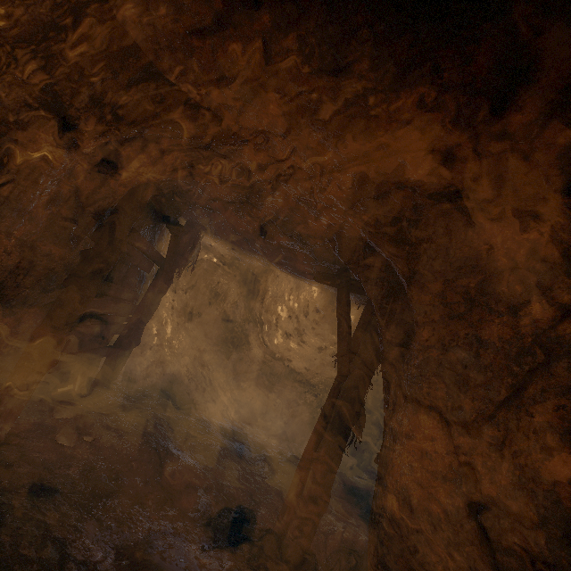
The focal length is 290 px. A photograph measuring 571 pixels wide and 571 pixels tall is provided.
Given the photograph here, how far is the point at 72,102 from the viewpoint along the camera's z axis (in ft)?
8.74

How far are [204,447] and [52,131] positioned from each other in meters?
5.75

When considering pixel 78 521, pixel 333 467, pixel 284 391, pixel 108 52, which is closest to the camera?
pixel 108 52

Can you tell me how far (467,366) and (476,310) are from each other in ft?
1.96

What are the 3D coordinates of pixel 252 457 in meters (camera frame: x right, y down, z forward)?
(-0.79, 4.19, 6.96)

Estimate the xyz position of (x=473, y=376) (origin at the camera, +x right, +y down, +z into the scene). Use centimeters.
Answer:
(186, 91, 283)

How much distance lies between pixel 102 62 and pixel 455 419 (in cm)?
466

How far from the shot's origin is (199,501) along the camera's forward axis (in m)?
4.36

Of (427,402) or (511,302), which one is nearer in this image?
(511,302)

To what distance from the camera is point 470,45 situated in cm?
157

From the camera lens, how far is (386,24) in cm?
162

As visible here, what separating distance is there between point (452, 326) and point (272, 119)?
2.91 m

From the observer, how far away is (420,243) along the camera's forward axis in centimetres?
321

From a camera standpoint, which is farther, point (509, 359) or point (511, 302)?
point (511, 302)

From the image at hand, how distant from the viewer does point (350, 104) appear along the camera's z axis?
2.19 metres

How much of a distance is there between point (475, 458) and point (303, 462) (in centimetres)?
260

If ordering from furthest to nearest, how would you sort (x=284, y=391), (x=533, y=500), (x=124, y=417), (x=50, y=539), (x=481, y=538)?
(x=284, y=391), (x=124, y=417), (x=50, y=539), (x=481, y=538), (x=533, y=500)

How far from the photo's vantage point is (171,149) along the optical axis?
383 centimetres

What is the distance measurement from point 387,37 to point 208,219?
5643mm

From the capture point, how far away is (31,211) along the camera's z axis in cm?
307

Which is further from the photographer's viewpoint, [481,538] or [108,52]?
[108,52]

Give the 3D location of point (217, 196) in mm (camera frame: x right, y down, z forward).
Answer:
(-1228, -1597, 5137)

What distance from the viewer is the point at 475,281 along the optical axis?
9.91 ft
